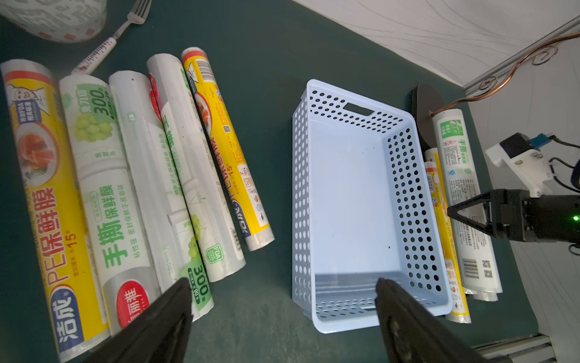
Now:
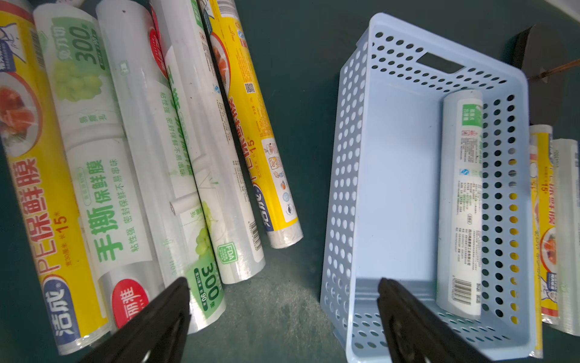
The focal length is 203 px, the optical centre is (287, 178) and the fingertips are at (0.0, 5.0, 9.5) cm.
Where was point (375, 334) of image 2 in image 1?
[336, 310]
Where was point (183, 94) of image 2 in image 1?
[177, 134]
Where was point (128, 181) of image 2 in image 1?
[131, 201]
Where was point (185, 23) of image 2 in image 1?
[178, 86]
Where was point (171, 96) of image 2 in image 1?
[165, 137]
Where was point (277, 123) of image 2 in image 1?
[248, 153]
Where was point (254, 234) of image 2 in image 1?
[235, 238]
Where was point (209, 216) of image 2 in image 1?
[198, 225]
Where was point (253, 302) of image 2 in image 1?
[236, 303]
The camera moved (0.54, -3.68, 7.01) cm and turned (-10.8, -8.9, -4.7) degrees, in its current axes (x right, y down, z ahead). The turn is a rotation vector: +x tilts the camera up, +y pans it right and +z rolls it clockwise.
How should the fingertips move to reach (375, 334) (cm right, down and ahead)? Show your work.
In image 1: (336, 310)
Lens distortion: small
With the camera's turn undone = (336, 310) rotated by (10.8, 8.9, 4.7) degrees = (355, 270)
Parallax in y = 270 - 334 = -64 px
Pixels from centre = 270 - 178 = 92 px
Depth = (focal length * move down - pixels from centre * move ahead) / parallax = (203 * (-3.68) - 92 * 7.01) / (-64) = (-747.04 - 644.92) / (-64) = -1391.96 / (-64) = 21.7 cm
Right of the camera: about 9.4 cm
Down from the camera: about 15.7 cm
From the fingertips = (right, down, depth) - fingertips = (9.4, 15.7, 21.7) - (0.0, 5.0, 9.5) = (9.4, 10.7, 12.2) cm
Between the fingers? no
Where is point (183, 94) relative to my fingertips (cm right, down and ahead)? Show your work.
In image 1: (177, 134)
Lens distortion: small
With the camera's turn undone = (177, 134) rotated by (10.8, 8.9, 4.7) degrees = (215, 89)
Parallax in x = 215 - 183 = 32 px
Pixels from centre = 215 - 287 = -72 px
Depth = (focal length * move right - pixels from centre * move ahead) / parallax = (203 * 0.54 - (-72) * 7.01) / 32 = (109.62 - (-504.72)) / 32 = 614.34 / 32 = 19.2 cm
Right of the camera: about -9.8 cm
Down from the camera: about -7.4 cm
From the fingertips = (right, down, depth) - fingertips = (-9.8, -7.4, 19.2) - (0.0, 5.0, 9.5) = (-9.8, -12.4, 9.7) cm
Between the fingers? no
